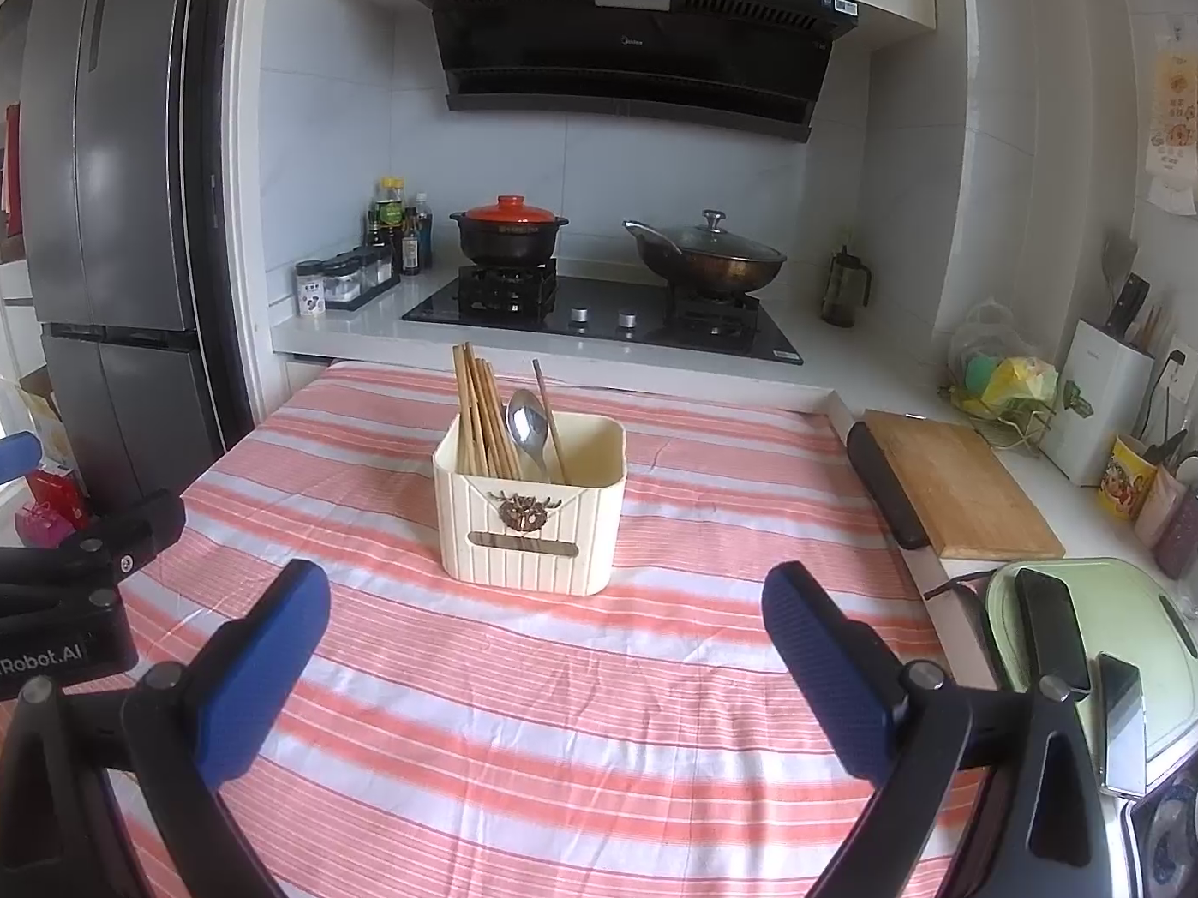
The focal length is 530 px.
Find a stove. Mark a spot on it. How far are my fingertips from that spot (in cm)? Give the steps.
Where the fingertips would meet: pixel (548, 551), depth ≈ 12.9 cm
Stove: pixel (536, 299), depth ≈ 106.9 cm
Forward = object depth - fingertip depth = 106.9 - 12.9 = 94.0 cm
Right of the fingertips ≈ -1.7 cm
Down from the fingertips ≈ -25.6 cm
Total distance = sqrt(forward^2 + right^2 + down^2) = sqrt(94.0^2 + (-1.7)^2 + (-25.6)^2) = 97.4 cm
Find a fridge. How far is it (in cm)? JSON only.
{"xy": [140, 388], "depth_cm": 100.0}
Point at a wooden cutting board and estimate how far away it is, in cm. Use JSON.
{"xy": [969, 504], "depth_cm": 46.3}
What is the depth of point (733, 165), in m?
1.175
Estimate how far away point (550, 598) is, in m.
0.465
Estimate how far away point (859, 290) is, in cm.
109.4
